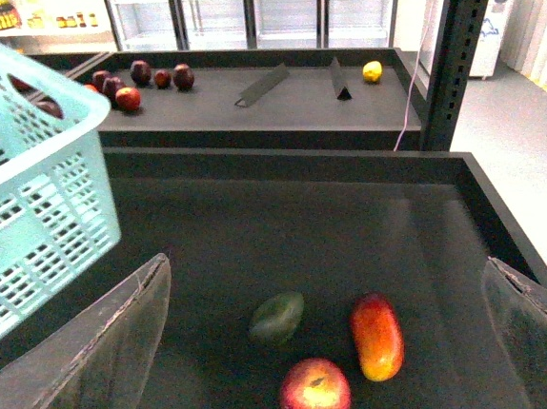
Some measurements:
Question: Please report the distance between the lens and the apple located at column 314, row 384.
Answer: 41.7cm

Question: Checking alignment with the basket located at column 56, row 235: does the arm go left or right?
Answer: left

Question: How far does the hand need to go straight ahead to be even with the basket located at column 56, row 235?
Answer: 21.4cm

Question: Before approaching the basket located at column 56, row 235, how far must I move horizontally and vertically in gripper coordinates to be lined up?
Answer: 23.9cm to the left, then 15.5cm down

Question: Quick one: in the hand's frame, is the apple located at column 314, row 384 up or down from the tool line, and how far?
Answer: 33.1cm down

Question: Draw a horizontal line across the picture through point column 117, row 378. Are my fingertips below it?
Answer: no

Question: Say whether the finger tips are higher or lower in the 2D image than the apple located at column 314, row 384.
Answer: higher

